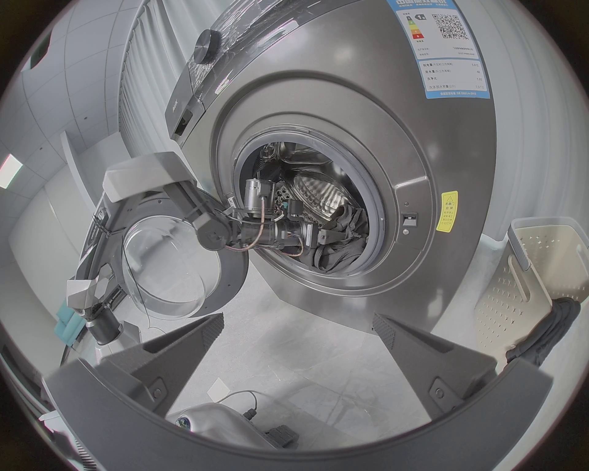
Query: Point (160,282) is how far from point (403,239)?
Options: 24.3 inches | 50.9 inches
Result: 24.3 inches
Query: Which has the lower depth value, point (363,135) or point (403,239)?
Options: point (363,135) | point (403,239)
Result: point (363,135)
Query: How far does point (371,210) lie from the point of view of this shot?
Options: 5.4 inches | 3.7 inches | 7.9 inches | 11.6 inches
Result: 7.9 inches
